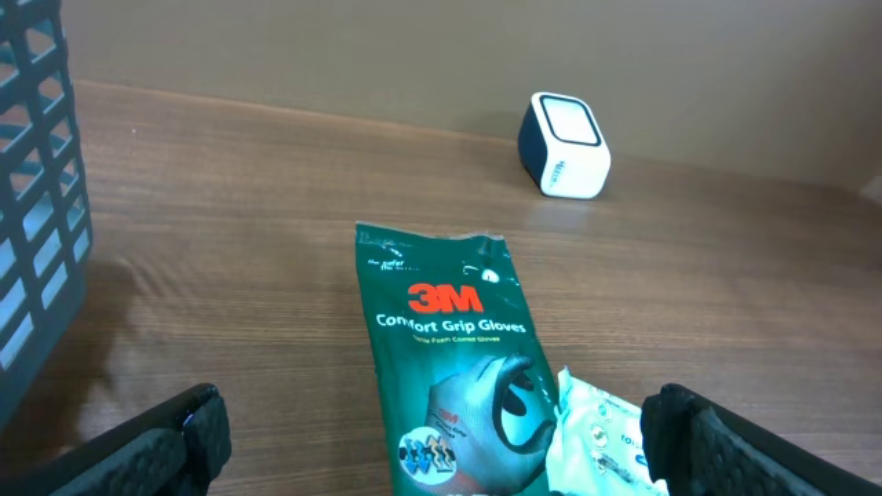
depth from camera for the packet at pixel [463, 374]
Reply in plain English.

The packet at pixel [463, 374] is at a depth of 0.286 meters.

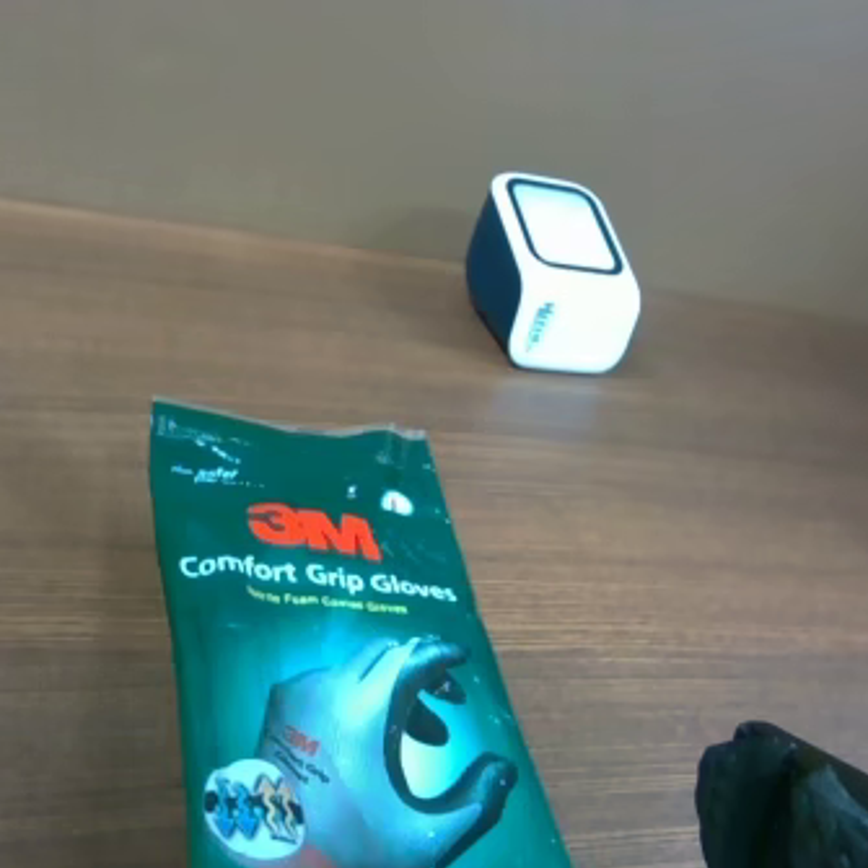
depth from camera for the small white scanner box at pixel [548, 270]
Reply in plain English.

The small white scanner box at pixel [548, 270] is at a depth of 0.526 meters.

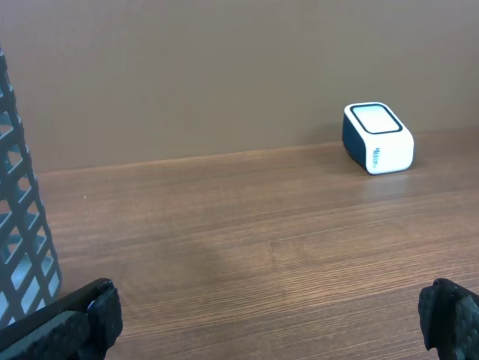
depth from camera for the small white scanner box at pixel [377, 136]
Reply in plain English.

The small white scanner box at pixel [377, 136] is at a depth of 0.524 meters.

